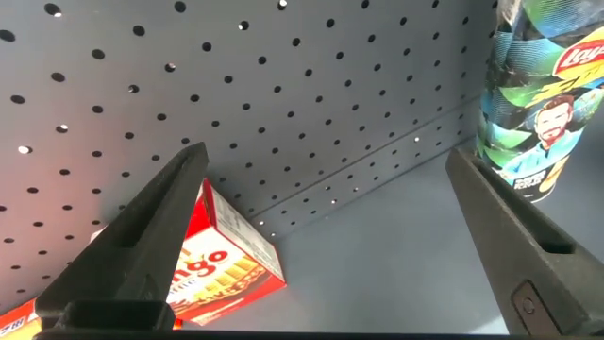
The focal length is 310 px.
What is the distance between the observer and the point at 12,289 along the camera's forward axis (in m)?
0.250

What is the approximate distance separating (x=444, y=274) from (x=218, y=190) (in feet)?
0.678

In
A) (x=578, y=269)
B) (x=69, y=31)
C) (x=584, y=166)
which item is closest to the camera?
(x=578, y=269)

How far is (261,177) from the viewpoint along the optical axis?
0.879ft

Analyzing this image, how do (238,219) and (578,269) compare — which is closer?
(578,269)

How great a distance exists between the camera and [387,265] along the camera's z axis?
28.5 centimetres

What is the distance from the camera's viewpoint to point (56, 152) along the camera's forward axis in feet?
0.618

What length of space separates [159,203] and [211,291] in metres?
0.186

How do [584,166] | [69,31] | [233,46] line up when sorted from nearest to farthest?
[69,31], [233,46], [584,166]

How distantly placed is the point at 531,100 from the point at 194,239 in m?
0.233

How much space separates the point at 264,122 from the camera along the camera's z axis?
0.231 meters

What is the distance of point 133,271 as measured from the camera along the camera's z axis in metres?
0.074

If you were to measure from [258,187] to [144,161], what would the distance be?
9.4 centimetres

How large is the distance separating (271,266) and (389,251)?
0.366ft

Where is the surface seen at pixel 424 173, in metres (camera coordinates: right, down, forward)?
(0.129, 0.000, 0.329)

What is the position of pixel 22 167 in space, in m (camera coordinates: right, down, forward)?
(-0.173, -0.004, 0.187)

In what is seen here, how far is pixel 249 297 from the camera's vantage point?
0.290m

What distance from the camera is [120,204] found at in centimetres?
23.3

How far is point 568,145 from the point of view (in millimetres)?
228

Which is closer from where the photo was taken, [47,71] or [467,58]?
[47,71]

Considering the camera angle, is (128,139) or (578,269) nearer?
(578,269)

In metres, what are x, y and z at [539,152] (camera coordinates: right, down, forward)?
(0.175, -0.015, 0.227)

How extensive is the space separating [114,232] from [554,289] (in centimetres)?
11.2
